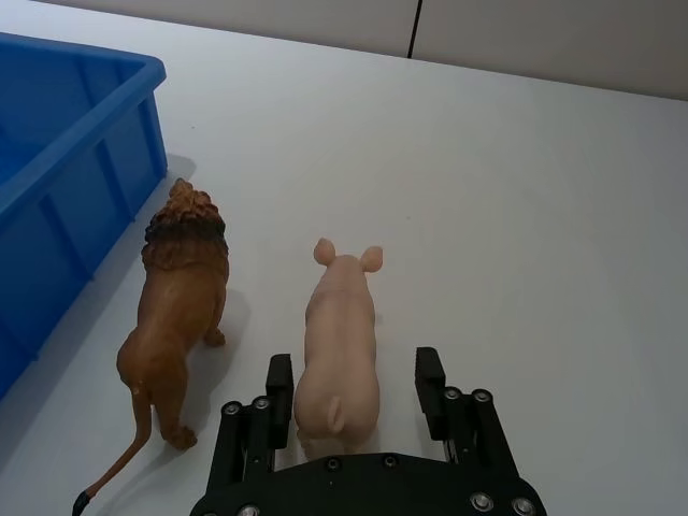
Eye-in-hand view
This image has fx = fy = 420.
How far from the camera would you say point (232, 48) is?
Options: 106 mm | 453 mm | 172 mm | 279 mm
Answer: 453 mm
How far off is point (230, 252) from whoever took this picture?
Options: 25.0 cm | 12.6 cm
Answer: 25.0 cm
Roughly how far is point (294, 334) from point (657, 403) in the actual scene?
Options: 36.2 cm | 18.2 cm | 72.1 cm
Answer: 18.2 cm
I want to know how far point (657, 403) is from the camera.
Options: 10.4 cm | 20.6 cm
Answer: 20.6 cm
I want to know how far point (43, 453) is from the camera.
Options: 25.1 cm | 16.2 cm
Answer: 16.2 cm
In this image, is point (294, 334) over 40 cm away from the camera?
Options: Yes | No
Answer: No
